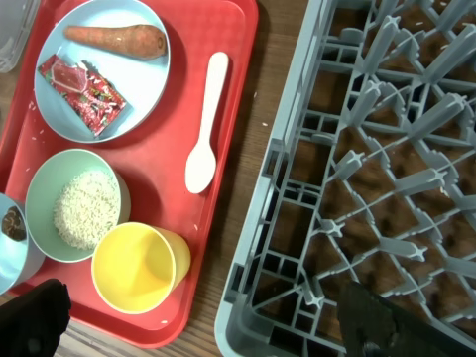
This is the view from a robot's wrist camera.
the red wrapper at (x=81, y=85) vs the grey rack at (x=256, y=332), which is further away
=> The red wrapper sits farther back.
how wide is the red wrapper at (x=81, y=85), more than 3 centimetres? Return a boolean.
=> True
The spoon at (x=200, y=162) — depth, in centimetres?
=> Roughly 34.3 centimetres from the viewpoint.
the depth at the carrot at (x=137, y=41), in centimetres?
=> Maybe 35.7 centimetres.
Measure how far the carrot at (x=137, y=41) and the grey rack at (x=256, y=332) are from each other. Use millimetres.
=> Just about 319 millimetres.
